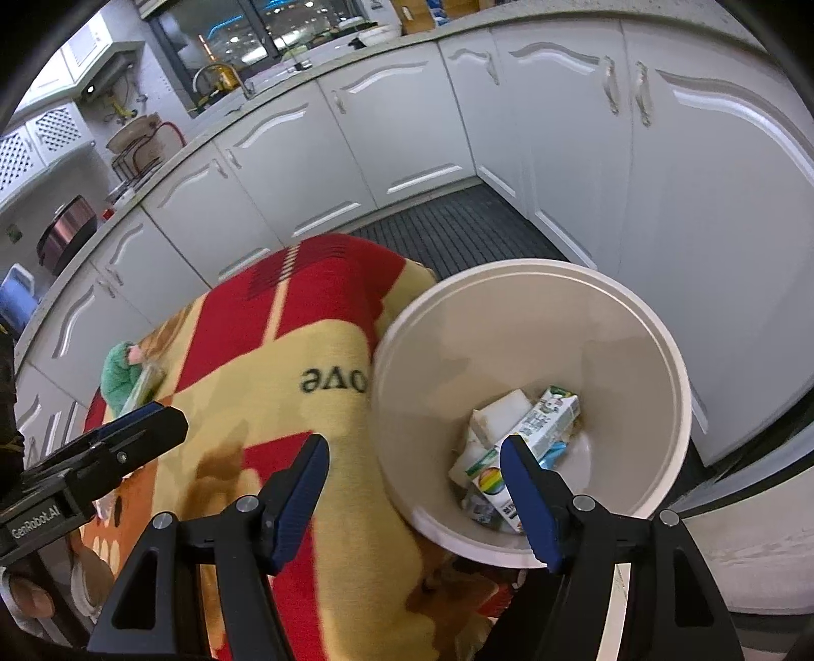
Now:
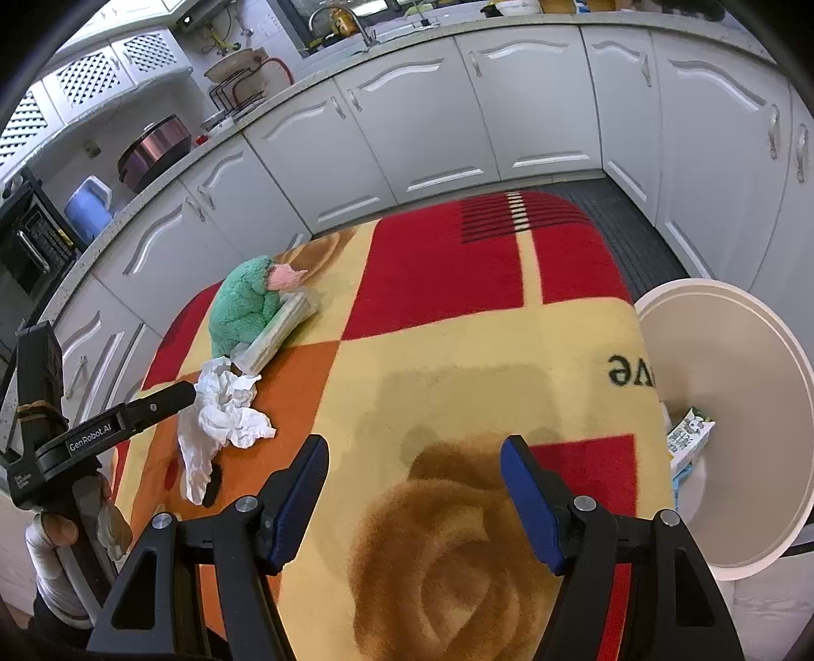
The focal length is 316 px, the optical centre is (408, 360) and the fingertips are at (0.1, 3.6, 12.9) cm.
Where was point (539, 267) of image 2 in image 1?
[282, 309]
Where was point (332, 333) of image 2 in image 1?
[170, 389]
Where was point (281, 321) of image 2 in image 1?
[140, 386]
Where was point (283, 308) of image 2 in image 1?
[140, 377]
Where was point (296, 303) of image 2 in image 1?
[147, 371]
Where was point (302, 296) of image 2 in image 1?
[150, 366]
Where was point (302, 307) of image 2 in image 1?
[151, 374]
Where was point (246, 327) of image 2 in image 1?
[122, 394]
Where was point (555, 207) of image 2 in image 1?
[319, 248]
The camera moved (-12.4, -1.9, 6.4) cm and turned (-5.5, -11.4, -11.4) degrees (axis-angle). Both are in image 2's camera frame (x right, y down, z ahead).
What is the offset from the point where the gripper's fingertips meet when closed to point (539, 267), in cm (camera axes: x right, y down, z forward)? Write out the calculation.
In image 1: (282, 309)
Lens distortion: too large to triangulate
Depth by eye ≈ 18.3 cm
Right of the camera ≈ 8.3 cm
Down from the camera ≈ -6.0 cm
From the fingertips = (right, down, depth) - fingertips = (8.3, -6.0, 18.3) - (0.1, 3.6, 12.9) = (8.2, -9.6, 5.4) cm
Would the fingertips close on that exact spot? no
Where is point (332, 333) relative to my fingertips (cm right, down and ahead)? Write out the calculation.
In image 1: (170, 389)
Lens distortion: too large to triangulate
Depth by eye ≈ 22.0 cm
Right of the camera = (x - centre x) · depth / focal length = (332 - 408) · 22.0 / 316 = -5.3 cm
Down from the camera = (y - centre y) · depth / focal length = (333 - 360) · 22.0 / 316 = -1.9 cm
From the fingertips = (right, down, depth) - fingertips = (-5.3, -1.9, 22.0) - (0.1, 3.6, 12.9) = (-5.4, -5.5, 9.1) cm
Would the fingertips close on that exact spot? no
